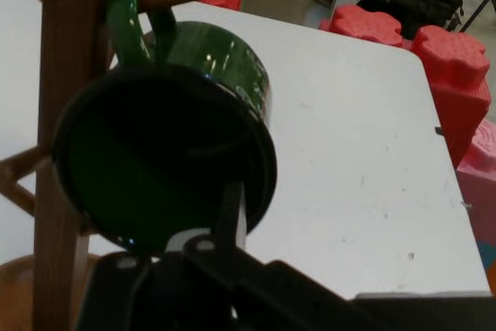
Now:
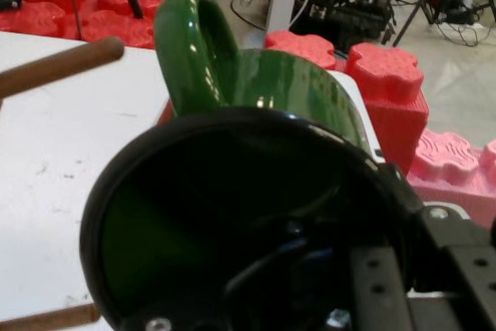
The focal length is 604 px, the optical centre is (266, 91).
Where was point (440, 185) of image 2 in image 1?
[493, 175]
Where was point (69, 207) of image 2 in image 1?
hidden
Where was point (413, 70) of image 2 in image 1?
[479, 57]
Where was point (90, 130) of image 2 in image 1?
hidden
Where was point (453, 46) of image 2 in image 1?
out of view
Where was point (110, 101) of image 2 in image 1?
hidden
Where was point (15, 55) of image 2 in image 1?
hidden
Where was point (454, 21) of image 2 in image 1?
out of view
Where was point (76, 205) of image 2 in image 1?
hidden
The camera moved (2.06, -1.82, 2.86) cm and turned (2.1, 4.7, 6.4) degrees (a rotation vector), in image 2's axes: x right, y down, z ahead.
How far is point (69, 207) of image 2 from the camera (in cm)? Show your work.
Match in image 1: hidden, so can't triangulate
Estimated depth ≈ 56.1 cm
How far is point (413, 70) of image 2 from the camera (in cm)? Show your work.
Match in image 1: (479, 57)
Lens distortion: small
Without the rotation = (479, 57) rotated by (-2.1, -4.7, -6.4) degrees = (421, 60)
Disparity in y = 60 - 70 = -10 px
Pixels from centre = 60 - 91 = -31 px
Depth = (focal length * move down - pixels from centre * move ahead) / disparity = (604 * (-1.82) - (-31) * 2.86) / (-10) = (-1099.28 - (-88.66)) / (-10) = -1010.62 / (-10) = 101.1 cm
